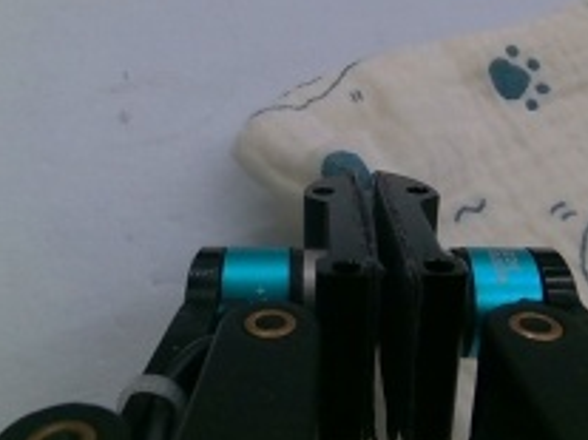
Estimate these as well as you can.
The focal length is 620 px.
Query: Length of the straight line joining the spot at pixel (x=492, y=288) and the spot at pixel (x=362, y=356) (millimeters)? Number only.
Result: 19
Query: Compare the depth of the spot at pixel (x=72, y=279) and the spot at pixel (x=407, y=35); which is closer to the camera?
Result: spot at pixel (x=72, y=279)
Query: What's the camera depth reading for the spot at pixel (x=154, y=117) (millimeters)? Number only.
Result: 137
